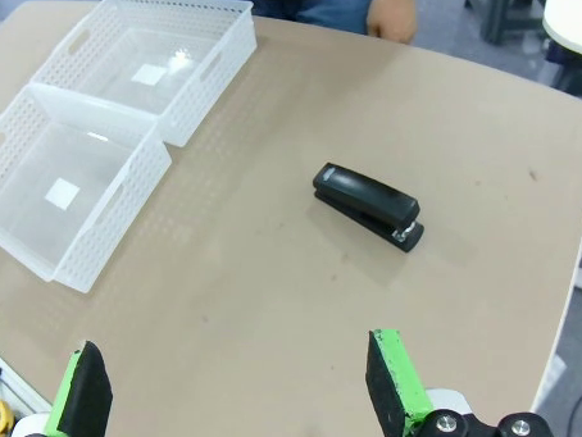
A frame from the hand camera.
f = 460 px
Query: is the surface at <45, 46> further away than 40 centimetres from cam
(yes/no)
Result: Yes.
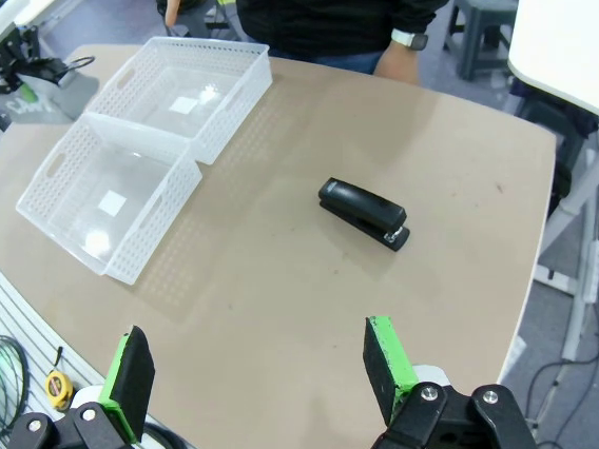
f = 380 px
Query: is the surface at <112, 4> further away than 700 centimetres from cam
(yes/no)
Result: No.
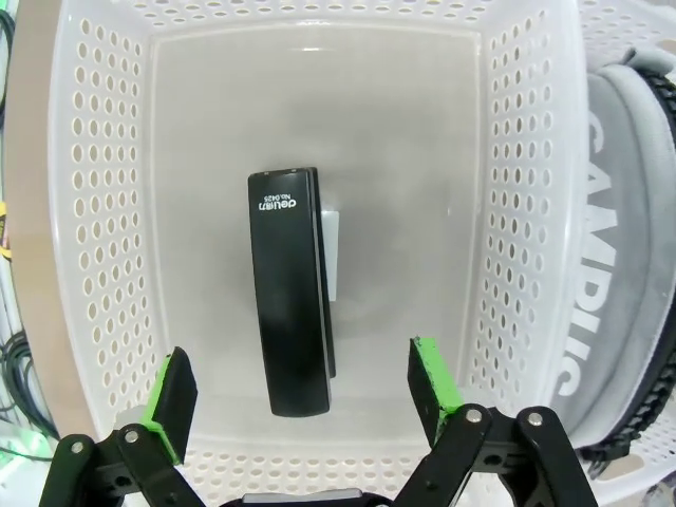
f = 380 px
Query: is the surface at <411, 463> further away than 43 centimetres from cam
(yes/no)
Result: No.
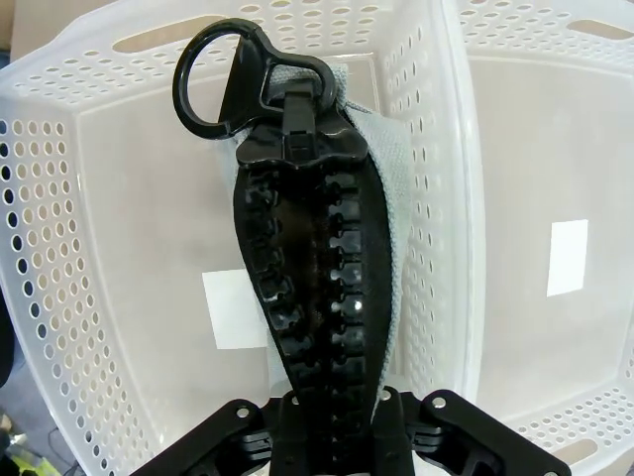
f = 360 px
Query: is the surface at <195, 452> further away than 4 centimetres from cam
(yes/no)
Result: Yes.
